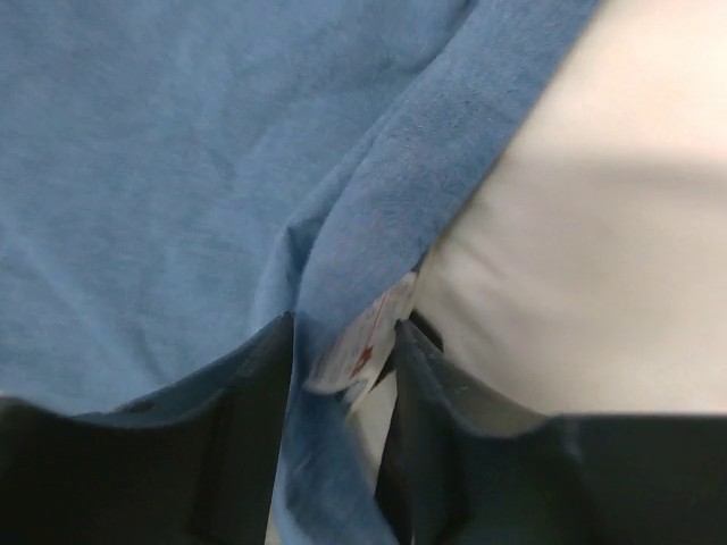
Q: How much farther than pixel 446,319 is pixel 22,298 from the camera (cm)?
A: 5.8 cm
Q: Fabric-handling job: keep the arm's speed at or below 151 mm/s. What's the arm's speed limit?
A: The arm's speed limit is 151 mm/s.
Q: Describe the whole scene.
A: A blue piece of fabric with a folded edge fills the left side and runs up toward the top right. Two dark gripper fingers reach in from the bottom on either side of the fold, where a small whitish patch shows. A smooth, pale cream surface takes up the right side.
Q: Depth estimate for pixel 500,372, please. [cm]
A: 14.7 cm
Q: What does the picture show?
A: A close-up of blue cloth between two dark gripper fingers, with a pale surface beside it.
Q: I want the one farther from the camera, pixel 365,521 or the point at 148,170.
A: the point at 148,170
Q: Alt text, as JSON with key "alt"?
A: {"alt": "Dark gripper fingers at a folded edge of blue fabric over a pale surface"}
